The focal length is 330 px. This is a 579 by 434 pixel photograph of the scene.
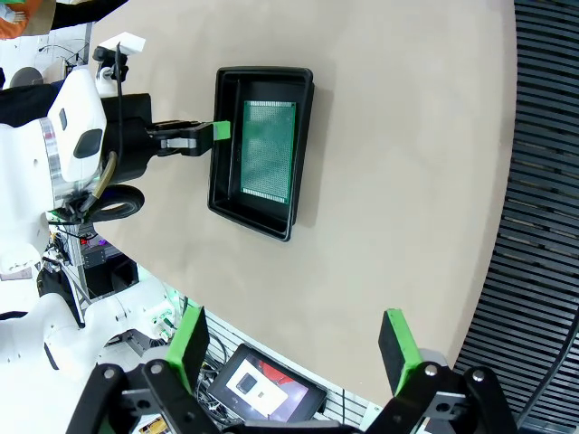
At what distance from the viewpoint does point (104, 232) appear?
2.604 ft

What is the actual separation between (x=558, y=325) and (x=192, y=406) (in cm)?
30.1

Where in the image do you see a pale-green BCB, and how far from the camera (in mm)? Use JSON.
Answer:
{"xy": [270, 149], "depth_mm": 385}

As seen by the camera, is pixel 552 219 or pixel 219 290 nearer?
pixel 552 219

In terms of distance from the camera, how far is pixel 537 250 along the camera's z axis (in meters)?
0.21

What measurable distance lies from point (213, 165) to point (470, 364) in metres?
0.38

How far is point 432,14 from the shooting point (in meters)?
0.23

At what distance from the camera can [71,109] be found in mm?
207

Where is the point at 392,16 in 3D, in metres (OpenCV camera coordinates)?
(0.101, -0.202, 0.256)

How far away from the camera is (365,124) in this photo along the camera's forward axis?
305 millimetres

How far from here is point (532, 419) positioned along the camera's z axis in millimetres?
223

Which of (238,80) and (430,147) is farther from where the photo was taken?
(238,80)

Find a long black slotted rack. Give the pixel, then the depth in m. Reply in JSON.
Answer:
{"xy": [543, 227], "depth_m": 0.207}

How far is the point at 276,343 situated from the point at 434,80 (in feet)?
1.32

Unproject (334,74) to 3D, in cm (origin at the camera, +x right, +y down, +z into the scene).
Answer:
(4.8, -15.8, 31.1)

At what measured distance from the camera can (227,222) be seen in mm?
463

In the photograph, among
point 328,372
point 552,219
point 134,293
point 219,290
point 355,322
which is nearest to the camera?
point 552,219

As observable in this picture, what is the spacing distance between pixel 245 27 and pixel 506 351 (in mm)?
473

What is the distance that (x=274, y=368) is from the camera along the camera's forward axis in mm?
675
